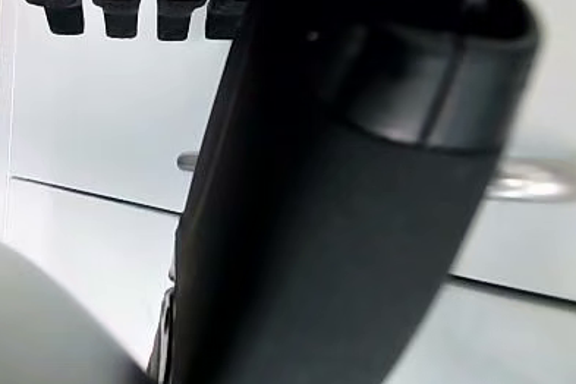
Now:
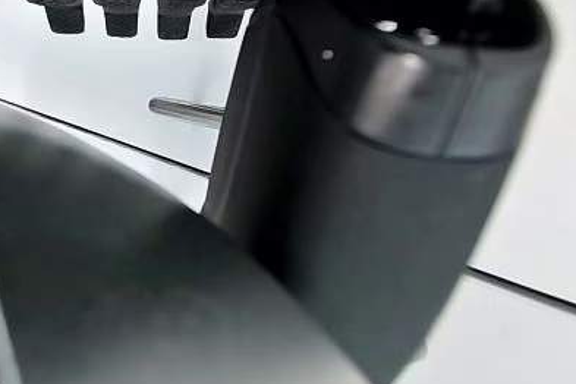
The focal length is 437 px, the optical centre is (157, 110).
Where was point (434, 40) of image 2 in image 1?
moved
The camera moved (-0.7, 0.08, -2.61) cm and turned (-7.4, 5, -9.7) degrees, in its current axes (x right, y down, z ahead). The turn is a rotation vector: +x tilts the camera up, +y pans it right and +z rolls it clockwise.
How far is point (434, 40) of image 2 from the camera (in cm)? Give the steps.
Same point in image 1: it moved, so can't triangulate
Estimated depth ≈ 4.8 cm
